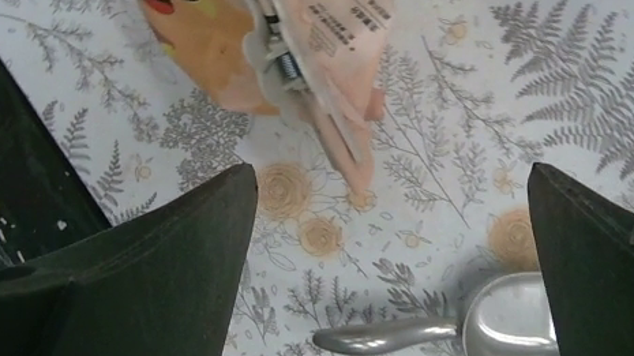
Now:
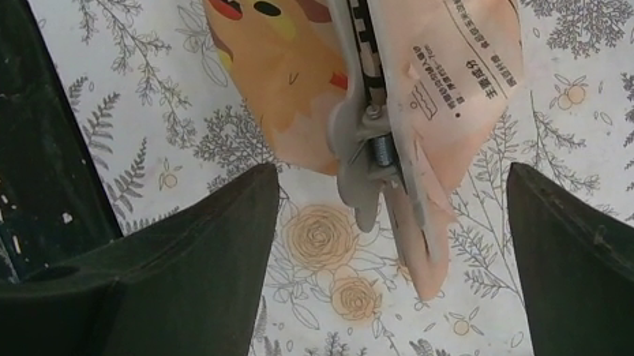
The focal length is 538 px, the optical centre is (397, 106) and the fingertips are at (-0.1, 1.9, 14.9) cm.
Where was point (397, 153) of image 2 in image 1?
[297, 66]
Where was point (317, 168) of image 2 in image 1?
[254, 109]
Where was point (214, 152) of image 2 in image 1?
[177, 139]
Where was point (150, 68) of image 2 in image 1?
[109, 82]
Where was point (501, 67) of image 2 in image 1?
[377, 7]
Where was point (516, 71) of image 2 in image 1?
[388, 8]
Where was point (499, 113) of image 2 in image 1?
[382, 41]
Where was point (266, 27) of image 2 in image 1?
[194, 12]
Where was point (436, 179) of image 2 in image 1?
[348, 102]
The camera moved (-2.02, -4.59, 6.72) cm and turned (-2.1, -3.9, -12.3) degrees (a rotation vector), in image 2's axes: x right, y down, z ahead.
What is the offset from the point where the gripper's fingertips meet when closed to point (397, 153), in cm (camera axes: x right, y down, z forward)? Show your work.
Match in image 1: (297, 66)
Lens distortion: small
With the camera's turn undone = (297, 66) rotated by (2.1, 3.9, 12.3) degrees = (347, 30)
Disparity in y = 30 - 153 = -123 px
Pixels from centre = 30 - 106 = -76 px
Depth = (focal length * move down - pixels from centre * move ahead) / disparity = (538 * (-4.59) - (-76) * 6.72) / (-123) = (-2469.42 - (-510.72)) / (-123) = -1958.7 / (-123) = 15.9 cm
Right of the camera = (x - centre x) * depth / focal length = (397 - 397) * 15.9 / 538 = 0.0 cm
Down from the camera = (y - centre y) * depth / focal length = (153 - 106) * 15.9 / 538 = 1.4 cm
From the fingertips = (right, down, depth) - fingertips = (0.0, 1.4, 15.9) - (-0.1, 1.9, 14.9) = (0.1, -0.5, 1.0) cm
Between the fingers? maybe
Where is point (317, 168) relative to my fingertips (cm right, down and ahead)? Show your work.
Match in image 1: (254, 109)
Lens distortion: small
With the camera's turn undone = (254, 109) rotated by (2.1, 3.9, 12.3) degrees = (297, 63)
Disparity in y = 63 - 168 = -105 px
Pixels from centre = 63 - 106 = -43 px
Depth = (focal length * move down - pixels from centre * move ahead) / disparity = (538 * (-4.59) - (-43) * 6.72) / (-105) = (-2469.42 - (-288.96)) / (-105) = -2180.46 / (-105) = 20.8 cm
Right of the camera = (x - centre x) * depth / focal length = (317 - 397) * 20.8 / 538 = -3.1 cm
Down from the camera = (y - centre y) * depth / focal length = (168 - 106) * 20.8 / 538 = 2.4 cm
From the fingertips = (right, down, depth) - fingertips = (-3.1, 2.4, 20.8) - (-0.1, 1.9, 14.9) = (-3.0, 0.5, 5.9) cm
Between the fingers? no
